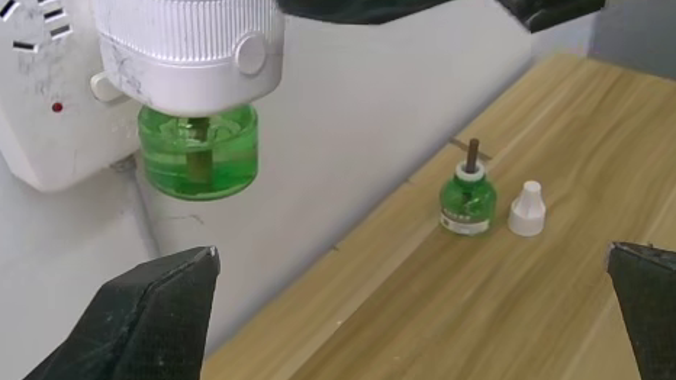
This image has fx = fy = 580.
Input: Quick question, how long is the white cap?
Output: 4.3 centimetres.
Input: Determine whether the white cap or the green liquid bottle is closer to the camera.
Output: The green liquid bottle.
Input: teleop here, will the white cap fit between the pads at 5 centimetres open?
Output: Yes.
